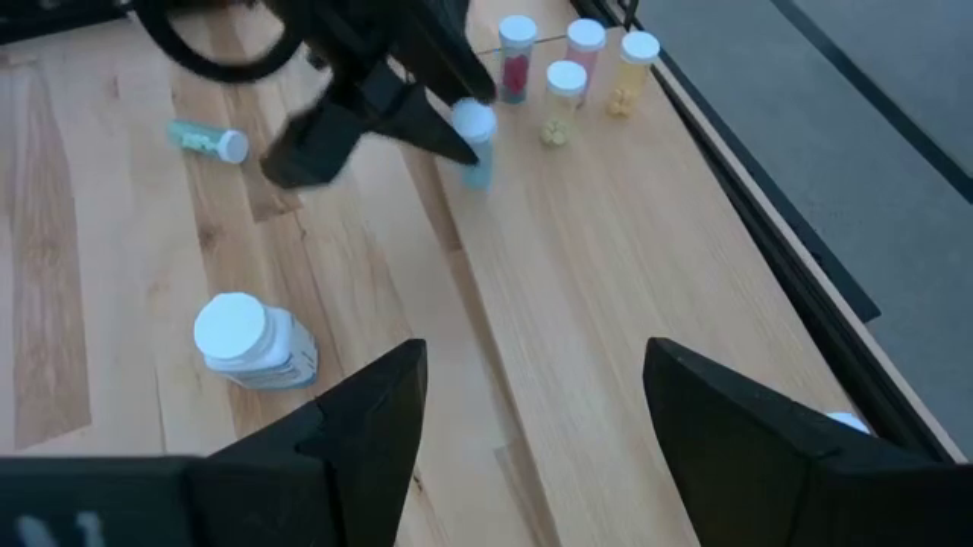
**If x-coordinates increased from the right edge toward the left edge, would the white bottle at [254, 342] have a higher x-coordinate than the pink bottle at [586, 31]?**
yes

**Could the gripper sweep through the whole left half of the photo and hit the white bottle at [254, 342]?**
yes

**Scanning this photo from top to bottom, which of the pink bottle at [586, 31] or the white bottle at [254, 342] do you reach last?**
the white bottle

